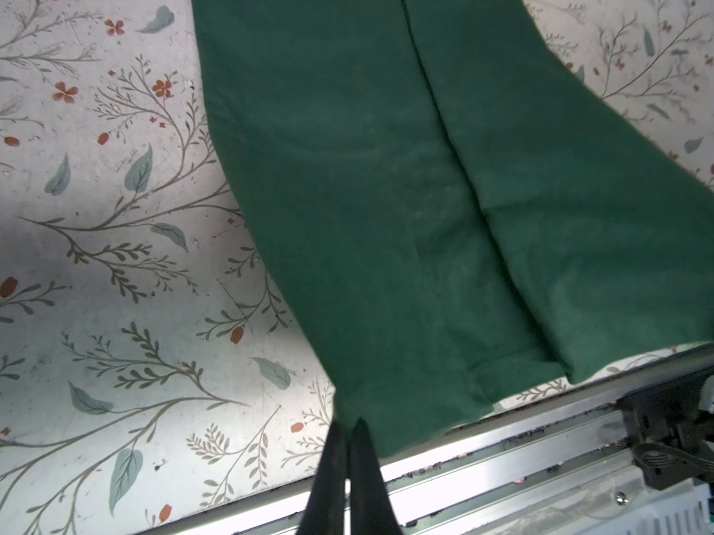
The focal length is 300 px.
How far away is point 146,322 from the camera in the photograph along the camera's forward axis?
0.186 meters

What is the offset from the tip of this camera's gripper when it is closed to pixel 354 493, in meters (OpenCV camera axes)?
(0.004, -0.004, -0.027)

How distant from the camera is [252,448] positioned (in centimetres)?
19.3

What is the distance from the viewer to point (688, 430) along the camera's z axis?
0.264 meters

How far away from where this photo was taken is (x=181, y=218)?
19.7 centimetres

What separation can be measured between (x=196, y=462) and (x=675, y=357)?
1.359 feet

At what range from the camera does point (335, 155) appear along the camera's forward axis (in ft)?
0.704

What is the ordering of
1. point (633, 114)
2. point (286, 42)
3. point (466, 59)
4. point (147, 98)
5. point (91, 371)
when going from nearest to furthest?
point (91, 371) < point (147, 98) < point (286, 42) < point (466, 59) < point (633, 114)

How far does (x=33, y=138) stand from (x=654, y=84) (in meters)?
0.538

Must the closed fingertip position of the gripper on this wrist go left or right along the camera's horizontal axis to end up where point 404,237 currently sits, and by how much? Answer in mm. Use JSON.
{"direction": "right", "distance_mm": 38}

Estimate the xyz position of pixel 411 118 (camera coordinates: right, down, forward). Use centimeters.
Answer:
(4.2, -10.7, 23.3)

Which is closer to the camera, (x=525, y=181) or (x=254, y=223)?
(x=254, y=223)

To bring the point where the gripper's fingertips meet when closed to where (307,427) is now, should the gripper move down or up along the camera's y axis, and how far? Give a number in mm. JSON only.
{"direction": "down", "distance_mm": 50}

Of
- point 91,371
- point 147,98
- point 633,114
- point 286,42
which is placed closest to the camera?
point 91,371

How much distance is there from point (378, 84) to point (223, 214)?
0.148m

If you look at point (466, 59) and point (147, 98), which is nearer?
point (147, 98)

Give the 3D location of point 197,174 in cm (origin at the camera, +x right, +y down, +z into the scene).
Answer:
(-11.0, -5.9, 20.2)

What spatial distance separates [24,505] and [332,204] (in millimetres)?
242

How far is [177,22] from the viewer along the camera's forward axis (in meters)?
0.210

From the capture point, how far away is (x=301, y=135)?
21.3 centimetres

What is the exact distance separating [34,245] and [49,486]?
0.431 feet

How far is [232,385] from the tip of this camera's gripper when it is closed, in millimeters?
128

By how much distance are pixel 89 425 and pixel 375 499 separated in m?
0.200

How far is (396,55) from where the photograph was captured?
0.239 m

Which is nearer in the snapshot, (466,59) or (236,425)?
(236,425)

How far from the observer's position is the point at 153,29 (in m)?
0.206

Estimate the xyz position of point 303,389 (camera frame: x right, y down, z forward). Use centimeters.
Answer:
(-3.7, 7.8, 20.4)
